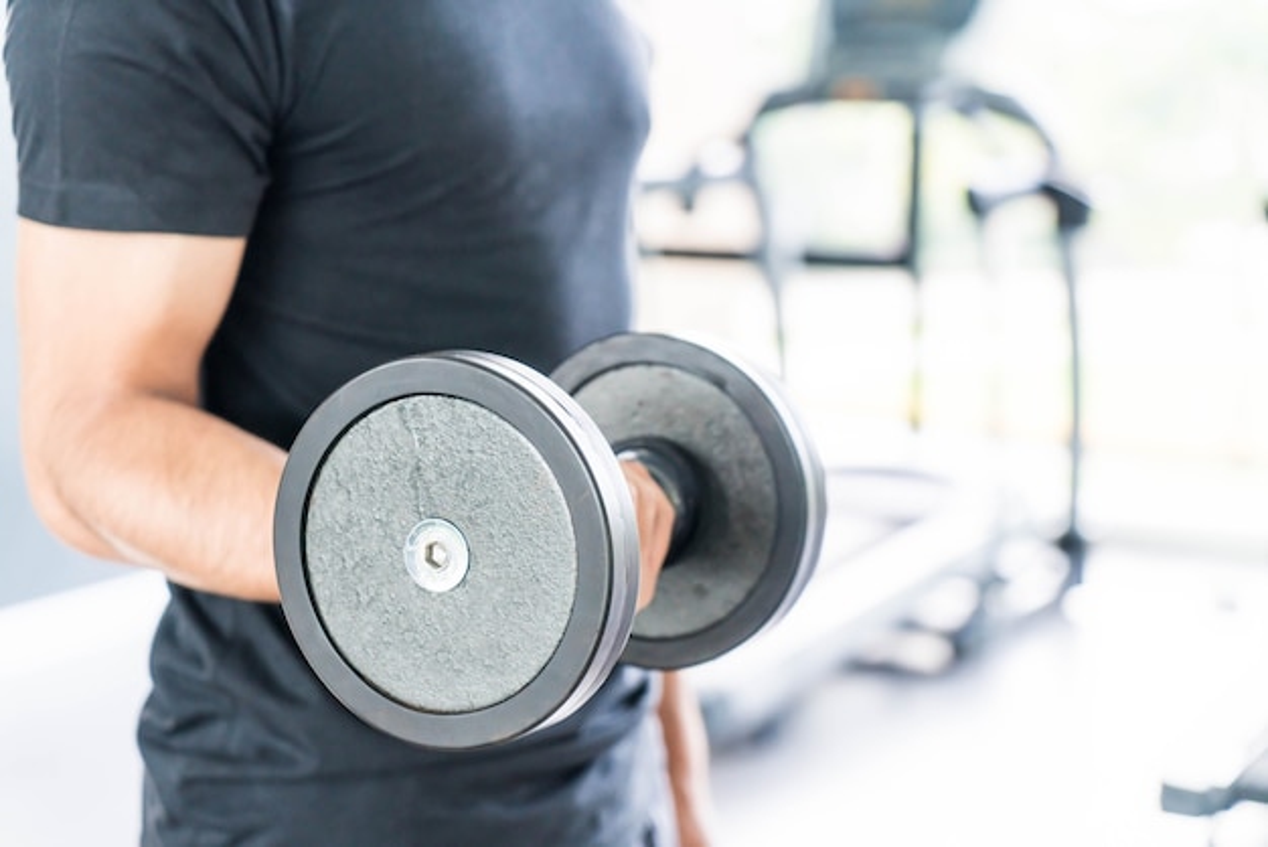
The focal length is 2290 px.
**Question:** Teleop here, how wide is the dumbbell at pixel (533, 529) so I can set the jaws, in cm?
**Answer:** Just about 17.1 cm.

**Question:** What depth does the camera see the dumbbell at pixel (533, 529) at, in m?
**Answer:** Estimated at 1.071 m.

